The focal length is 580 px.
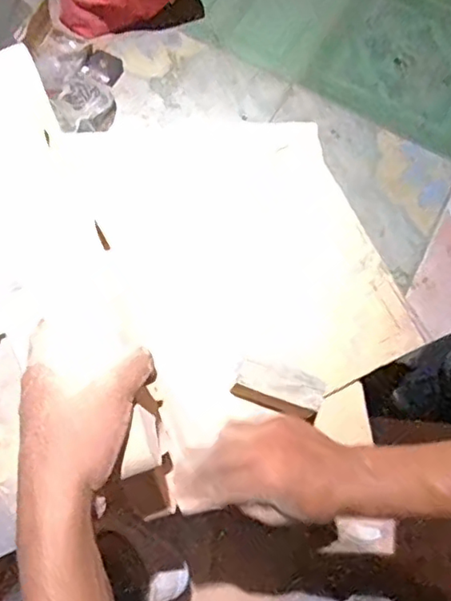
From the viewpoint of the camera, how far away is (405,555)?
3.052ft

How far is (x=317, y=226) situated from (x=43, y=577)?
20.05 inches

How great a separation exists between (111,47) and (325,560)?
3.621ft

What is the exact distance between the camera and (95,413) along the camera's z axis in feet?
1.038

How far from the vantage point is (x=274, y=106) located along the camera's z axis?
1.264m

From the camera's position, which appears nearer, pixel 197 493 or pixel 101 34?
pixel 197 493

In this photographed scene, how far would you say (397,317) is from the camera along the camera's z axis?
66.5 cm

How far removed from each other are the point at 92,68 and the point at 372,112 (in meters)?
0.600

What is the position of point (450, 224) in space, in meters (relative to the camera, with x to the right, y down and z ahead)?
(0.432, -0.144, 1.184)

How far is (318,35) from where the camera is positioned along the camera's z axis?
1.336 m

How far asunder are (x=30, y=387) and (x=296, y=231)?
0.415 metres

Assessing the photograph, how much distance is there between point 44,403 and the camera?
0.329m

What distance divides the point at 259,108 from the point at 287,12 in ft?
0.836

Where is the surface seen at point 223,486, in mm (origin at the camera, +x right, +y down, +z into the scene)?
(-2, 146, 447)

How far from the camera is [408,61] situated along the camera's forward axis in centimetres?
134.1

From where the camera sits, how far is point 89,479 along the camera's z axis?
30.4 centimetres

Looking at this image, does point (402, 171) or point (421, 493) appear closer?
point (421, 493)

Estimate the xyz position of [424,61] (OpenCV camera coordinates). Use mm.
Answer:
(426, -515, 1344)

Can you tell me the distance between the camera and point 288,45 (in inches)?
52.14

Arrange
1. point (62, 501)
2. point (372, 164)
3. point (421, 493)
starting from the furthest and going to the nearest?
point (372, 164), point (421, 493), point (62, 501)

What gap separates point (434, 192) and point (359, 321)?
640mm

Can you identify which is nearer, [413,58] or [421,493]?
[421,493]

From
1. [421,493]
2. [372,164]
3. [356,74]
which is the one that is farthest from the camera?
[356,74]
